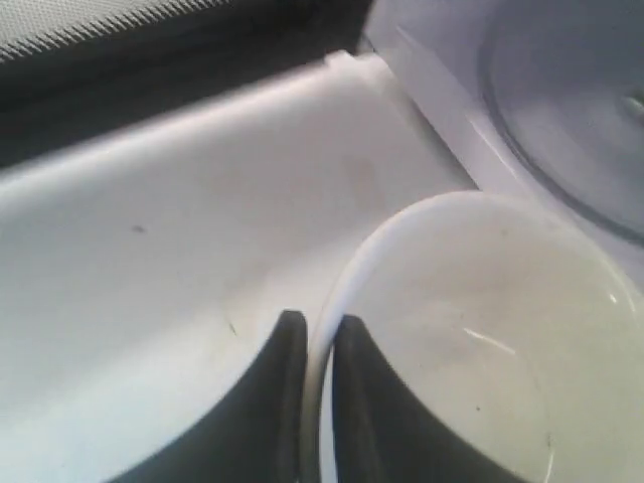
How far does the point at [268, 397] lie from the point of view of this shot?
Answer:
Roughly 3.1 inches
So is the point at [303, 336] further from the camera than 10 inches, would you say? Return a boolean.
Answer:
False
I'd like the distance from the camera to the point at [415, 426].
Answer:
Roughly 2.9 inches
